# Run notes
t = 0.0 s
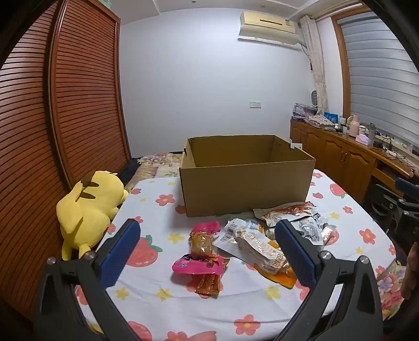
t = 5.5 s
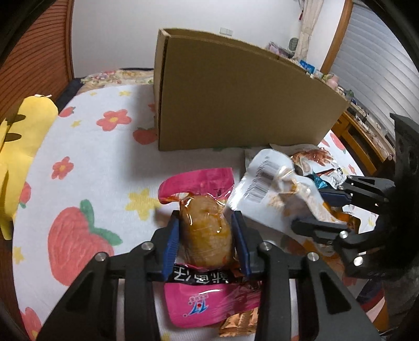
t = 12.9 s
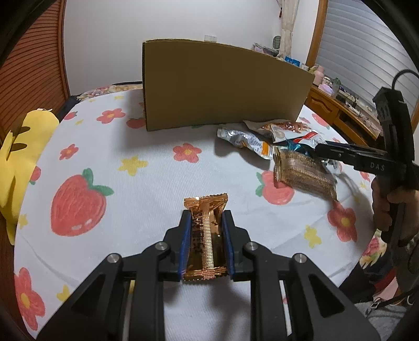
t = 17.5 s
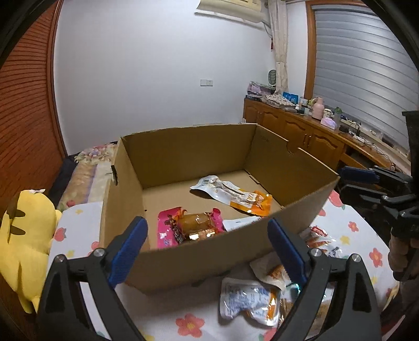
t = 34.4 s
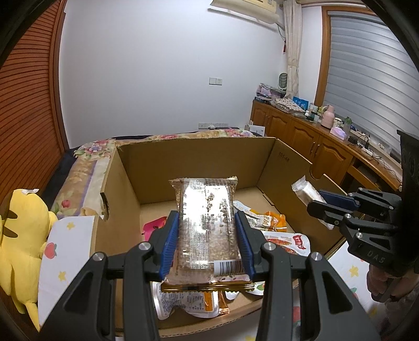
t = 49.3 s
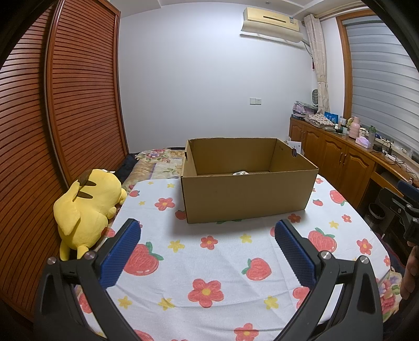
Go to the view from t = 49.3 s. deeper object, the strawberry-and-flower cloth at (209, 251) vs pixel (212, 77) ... pixel (212, 77)
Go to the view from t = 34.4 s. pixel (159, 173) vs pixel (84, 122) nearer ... pixel (159, 173)
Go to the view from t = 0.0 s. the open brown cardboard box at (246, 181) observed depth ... 314 mm
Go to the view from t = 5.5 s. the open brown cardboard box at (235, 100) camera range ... 141 mm
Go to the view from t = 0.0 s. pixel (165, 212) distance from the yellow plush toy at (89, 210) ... 395 mm
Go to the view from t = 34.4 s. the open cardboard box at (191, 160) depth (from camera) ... 268 mm
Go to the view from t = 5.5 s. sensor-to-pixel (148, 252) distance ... 68 mm
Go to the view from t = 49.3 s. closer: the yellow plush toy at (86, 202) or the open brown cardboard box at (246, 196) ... the open brown cardboard box
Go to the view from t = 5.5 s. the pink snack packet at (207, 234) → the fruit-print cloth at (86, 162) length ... 150 mm
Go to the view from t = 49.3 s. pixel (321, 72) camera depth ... 1407 mm
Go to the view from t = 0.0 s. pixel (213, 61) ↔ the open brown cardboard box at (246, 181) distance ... 2042 mm
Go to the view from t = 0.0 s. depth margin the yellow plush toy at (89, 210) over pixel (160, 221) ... 160 mm
